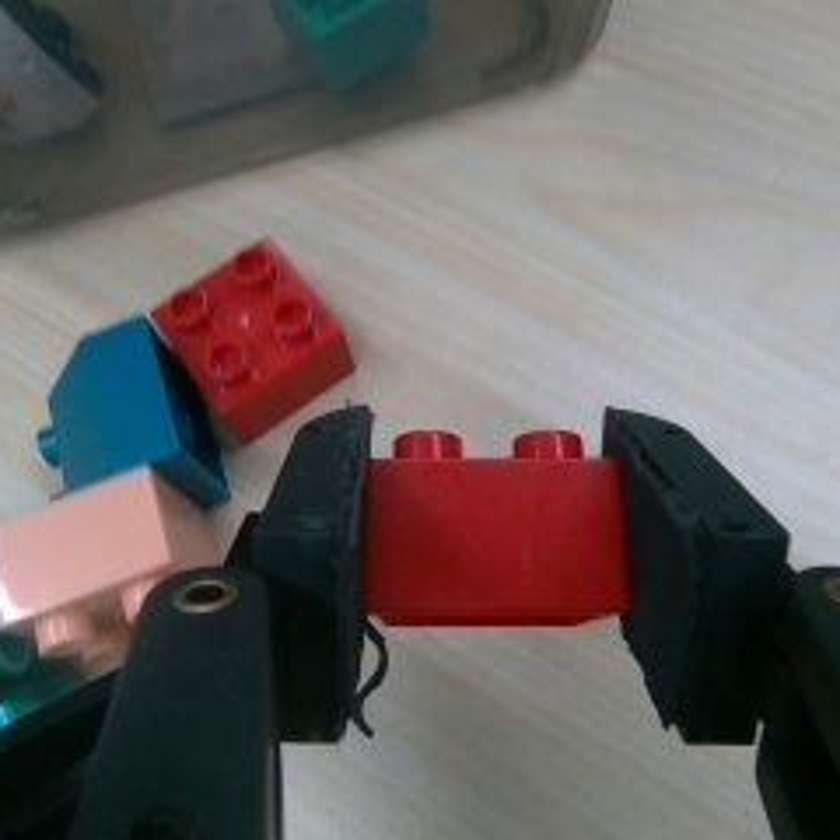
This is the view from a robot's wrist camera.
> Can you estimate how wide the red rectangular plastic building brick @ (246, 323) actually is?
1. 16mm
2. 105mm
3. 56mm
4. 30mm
4. 30mm
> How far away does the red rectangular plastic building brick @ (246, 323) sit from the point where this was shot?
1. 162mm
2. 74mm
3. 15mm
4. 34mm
1. 162mm
